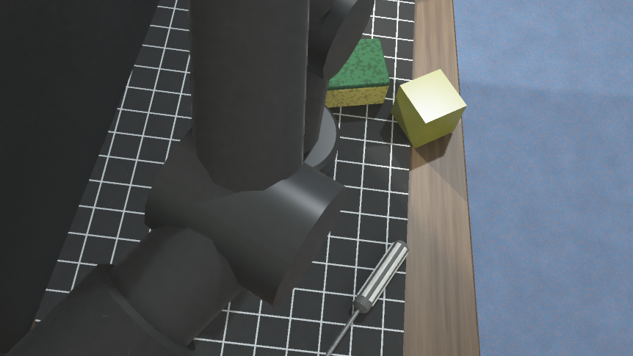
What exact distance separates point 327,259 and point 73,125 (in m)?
0.245

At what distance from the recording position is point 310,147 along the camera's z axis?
62.4cm

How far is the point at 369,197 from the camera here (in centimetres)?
64.9

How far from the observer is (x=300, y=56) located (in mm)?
313

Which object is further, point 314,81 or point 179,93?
point 179,93

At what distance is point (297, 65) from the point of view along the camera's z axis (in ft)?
1.027

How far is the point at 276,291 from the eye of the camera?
0.326m

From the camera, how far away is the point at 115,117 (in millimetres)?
664

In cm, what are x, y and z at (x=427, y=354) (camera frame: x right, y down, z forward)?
(9.5, 15.1, 58.7)

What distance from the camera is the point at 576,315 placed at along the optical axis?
144.8 cm

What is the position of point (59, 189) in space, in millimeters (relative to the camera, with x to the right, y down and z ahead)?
(-211, 10, 565)

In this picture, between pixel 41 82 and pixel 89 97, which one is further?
pixel 89 97

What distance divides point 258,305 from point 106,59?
256 millimetres

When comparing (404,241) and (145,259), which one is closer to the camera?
(145,259)

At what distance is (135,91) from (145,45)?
5.8 cm

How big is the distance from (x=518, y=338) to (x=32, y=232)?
3.697ft

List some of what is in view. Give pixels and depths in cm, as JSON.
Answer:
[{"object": "block", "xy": [427, 108], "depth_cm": 64.6}, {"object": "screwdriver", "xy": [374, 285], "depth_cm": 59.2}]

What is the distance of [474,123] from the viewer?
5.421ft
